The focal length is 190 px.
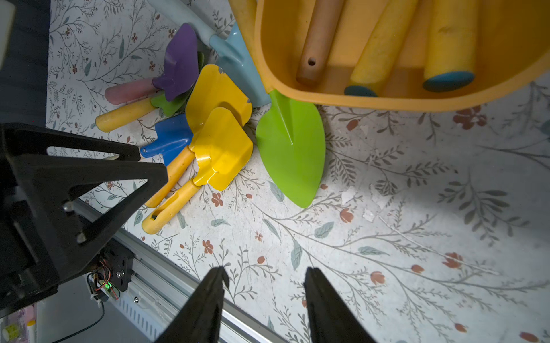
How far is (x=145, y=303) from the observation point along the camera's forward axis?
325mm

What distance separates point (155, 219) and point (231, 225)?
0.350 feet

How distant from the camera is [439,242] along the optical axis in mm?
156

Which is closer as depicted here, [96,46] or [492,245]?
[492,245]

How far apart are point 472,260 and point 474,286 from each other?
0.063 feet

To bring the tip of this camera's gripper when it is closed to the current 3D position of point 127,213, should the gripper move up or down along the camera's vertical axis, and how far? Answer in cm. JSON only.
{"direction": "up", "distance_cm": 1.9}

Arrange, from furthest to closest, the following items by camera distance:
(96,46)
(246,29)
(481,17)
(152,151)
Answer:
(96,46), (152,151), (246,29), (481,17)

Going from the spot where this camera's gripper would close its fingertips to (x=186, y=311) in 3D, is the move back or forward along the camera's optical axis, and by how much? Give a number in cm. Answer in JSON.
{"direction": "back", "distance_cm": 2.9}

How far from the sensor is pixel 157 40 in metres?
0.290

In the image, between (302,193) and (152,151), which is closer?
(302,193)

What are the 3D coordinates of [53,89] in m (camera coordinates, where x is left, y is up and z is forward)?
(0.488, 0.169, 0.442)

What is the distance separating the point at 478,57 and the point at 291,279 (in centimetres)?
23.0

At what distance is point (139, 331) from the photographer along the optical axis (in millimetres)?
338

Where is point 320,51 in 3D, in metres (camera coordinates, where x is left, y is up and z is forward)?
(-0.048, 0.095, 0.168)

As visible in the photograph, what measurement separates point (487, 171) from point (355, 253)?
0.378 feet

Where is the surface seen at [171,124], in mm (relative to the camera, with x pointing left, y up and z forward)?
(133, 57, 271)

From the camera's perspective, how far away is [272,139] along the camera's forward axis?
8.26 inches

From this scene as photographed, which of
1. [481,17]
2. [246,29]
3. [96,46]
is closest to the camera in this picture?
[481,17]

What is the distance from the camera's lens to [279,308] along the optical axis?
22.0cm

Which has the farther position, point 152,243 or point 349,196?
point 152,243

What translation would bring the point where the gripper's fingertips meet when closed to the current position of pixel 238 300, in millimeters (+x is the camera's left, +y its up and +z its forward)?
(35, -106, 149)

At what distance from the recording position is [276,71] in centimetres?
15.1

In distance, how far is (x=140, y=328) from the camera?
33.5 centimetres

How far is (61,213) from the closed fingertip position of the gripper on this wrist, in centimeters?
12.3

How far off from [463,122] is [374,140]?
60 millimetres

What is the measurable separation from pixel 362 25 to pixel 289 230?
0.197 metres

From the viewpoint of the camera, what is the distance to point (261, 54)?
0.469ft
